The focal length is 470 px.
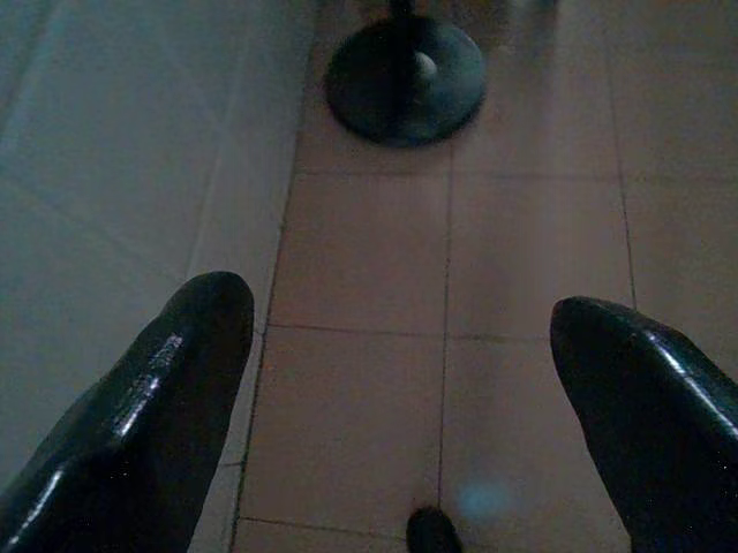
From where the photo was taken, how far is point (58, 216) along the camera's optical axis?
1.026 feet

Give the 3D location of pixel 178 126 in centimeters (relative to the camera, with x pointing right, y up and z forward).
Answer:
(-18.3, 14.3, 44.3)

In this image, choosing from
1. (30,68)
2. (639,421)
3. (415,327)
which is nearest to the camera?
(639,421)

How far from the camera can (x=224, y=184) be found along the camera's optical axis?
539 mm

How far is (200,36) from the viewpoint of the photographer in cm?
46.6

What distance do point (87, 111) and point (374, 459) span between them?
54.5cm

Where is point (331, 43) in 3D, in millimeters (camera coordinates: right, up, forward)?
(-75, 448, 893)

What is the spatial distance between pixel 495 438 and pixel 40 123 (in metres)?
0.619

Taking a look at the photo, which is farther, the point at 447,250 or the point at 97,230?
the point at 447,250

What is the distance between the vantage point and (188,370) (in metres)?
0.067

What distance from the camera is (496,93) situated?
83.1 centimetres

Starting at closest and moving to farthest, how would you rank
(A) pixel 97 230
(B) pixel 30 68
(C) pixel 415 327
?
(B) pixel 30 68
(A) pixel 97 230
(C) pixel 415 327

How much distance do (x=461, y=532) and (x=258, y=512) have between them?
282 millimetres

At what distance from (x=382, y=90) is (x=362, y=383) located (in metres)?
0.508

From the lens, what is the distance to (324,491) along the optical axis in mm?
655

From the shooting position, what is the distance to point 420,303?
735 mm

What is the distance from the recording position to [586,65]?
0.827m

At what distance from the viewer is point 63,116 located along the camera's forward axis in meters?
0.311

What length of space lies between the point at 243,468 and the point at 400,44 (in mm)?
728

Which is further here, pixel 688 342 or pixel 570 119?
pixel 570 119

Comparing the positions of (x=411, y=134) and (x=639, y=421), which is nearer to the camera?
(x=639, y=421)

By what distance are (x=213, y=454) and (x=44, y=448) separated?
0.097ft

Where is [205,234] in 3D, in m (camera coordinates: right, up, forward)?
(-0.179, 0.045, 0.506)
